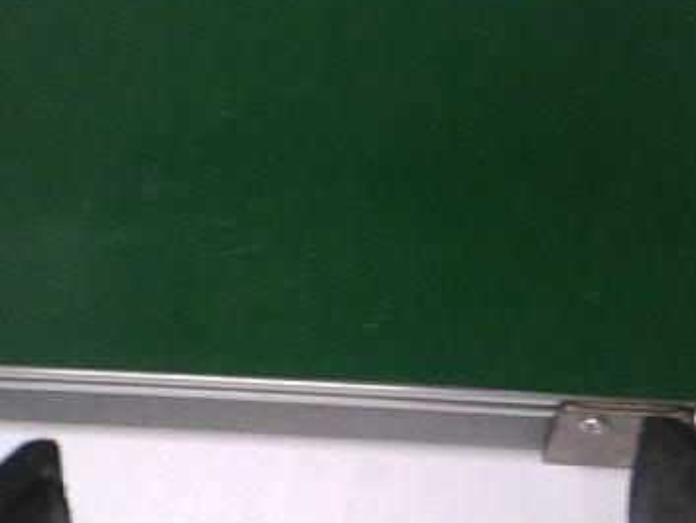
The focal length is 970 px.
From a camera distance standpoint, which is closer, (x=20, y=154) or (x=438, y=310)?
(x=438, y=310)

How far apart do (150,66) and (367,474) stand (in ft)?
0.49

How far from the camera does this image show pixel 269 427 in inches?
13.02

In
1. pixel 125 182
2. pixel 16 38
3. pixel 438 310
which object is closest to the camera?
pixel 438 310

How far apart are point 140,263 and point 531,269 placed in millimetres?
111

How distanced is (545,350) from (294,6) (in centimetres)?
13.5

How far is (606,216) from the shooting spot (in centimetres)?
27.6

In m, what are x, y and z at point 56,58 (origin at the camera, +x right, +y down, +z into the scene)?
(-0.093, -0.065, 0.309)

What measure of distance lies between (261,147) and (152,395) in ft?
0.26

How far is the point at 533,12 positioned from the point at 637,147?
0.181 feet

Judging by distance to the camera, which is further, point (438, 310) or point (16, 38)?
point (16, 38)

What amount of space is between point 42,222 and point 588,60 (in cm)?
17.1

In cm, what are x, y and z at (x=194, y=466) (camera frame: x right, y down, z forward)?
(-5.2, 6.9, 32.8)

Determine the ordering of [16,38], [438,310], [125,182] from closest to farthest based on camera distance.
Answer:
[438,310]
[125,182]
[16,38]

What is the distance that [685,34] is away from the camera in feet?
0.97

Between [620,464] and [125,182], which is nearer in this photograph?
[125,182]

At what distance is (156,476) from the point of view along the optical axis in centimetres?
32.8

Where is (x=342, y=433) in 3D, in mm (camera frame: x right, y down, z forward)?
(-2, 57, 327)

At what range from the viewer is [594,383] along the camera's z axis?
0.847 ft

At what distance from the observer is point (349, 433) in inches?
12.85

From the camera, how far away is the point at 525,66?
29.7cm

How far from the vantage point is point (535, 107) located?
291 millimetres

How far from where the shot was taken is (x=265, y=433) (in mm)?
330
